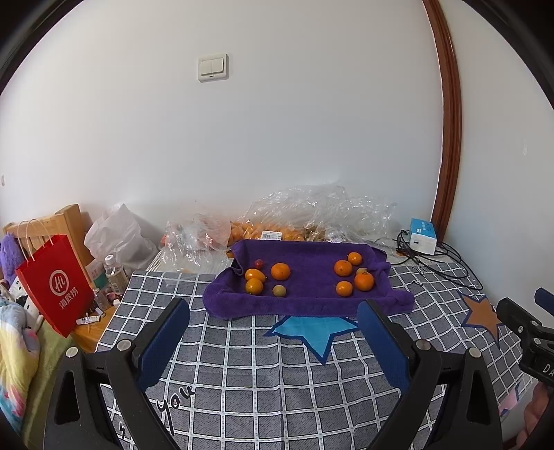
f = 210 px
Prompt: From where this photo was taken, how far away is the pale small fruit at (x=362, y=270)?
A) 1499 mm
B) 435 mm
C) 657 mm
D) 993 mm
Response: B)

Prompt: distance from the tissue pack at (x=423, y=236) to the pale small fruit at (x=362, y=270)?
A) 277 mm
B) 663 mm
C) 428 mm
Response: A)

Prompt: Find the distance between the purple towel at (x=304, y=300) and the camera.
A) 99 mm
B) 660 mm
C) 351 mm
D) 186 mm
Response: C)

Prompt: What's the distance from my viewpoint to the tissue pack at (x=423, y=236)?
A) 520 mm
B) 1921 mm
C) 3692 mm
D) 1000 mm
Response: A)

Prompt: Is the spot at (x=420, y=191) nearer the camera than the small red fruit at (x=259, y=263) is?
A) No
B) Yes
Response: A)

Prompt: Please give distance of the purple towel at (x=304, y=300) from the spot at (x=420, y=191).
A) 616 mm
B) 299 mm
Response: A)

